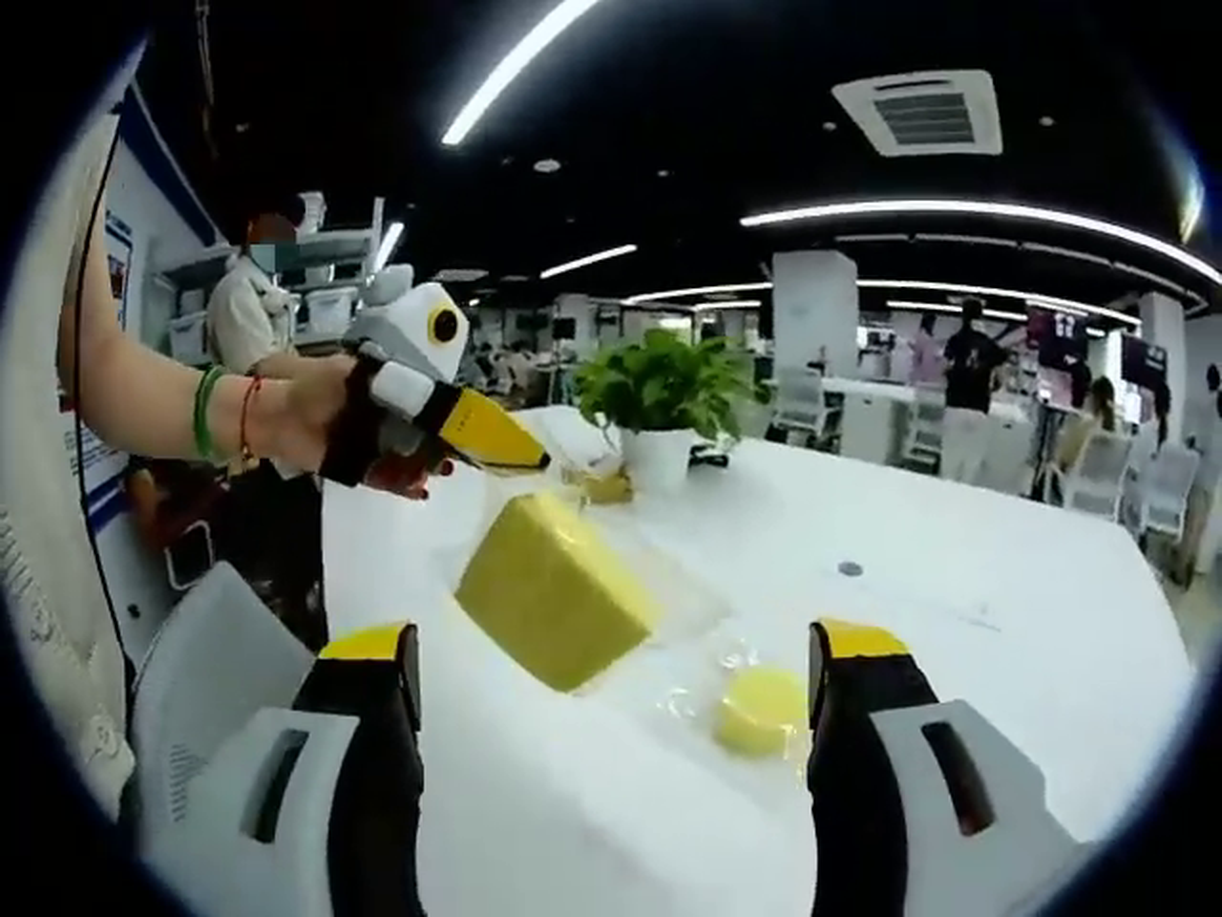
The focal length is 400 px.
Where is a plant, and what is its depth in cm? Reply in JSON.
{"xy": [663, 383], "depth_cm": 73.6}
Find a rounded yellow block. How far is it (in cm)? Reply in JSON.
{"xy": [760, 711], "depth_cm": 24.4}
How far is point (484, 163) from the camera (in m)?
2.767
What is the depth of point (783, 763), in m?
0.221
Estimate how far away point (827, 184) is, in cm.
284.9
